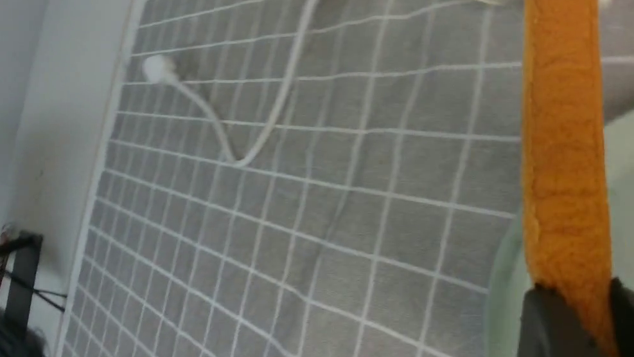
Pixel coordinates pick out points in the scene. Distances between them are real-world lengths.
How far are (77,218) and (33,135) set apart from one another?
53.1 cm

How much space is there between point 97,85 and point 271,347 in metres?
0.727

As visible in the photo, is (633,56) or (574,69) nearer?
(574,69)

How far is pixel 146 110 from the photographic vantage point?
30.37 inches

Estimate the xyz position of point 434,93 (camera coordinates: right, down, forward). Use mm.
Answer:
(71, -52, 351)

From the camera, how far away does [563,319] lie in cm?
9.4

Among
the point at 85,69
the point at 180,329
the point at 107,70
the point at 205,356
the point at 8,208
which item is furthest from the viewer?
the point at 8,208

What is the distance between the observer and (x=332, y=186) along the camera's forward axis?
0.419 m

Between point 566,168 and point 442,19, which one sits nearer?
point 566,168

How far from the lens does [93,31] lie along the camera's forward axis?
1.115 meters

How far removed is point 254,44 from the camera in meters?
0.564

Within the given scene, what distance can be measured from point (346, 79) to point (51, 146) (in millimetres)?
956

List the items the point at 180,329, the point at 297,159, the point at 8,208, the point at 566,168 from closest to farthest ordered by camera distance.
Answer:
the point at 566,168 < the point at 297,159 < the point at 180,329 < the point at 8,208

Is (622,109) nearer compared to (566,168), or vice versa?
(566,168)

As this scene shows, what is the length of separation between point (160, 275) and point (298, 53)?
0.964 feet

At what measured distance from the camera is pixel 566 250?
98mm

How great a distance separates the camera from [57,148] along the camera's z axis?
1166 millimetres

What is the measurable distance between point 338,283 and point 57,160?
3.011 ft

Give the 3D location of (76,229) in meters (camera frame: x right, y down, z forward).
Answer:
(-0.381, 0.082, 0.951)

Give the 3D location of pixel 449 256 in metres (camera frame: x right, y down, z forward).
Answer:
(0.074, 0.044, 0.320)

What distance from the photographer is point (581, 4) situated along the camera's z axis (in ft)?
0.359

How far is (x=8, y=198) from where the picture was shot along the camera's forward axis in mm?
1511
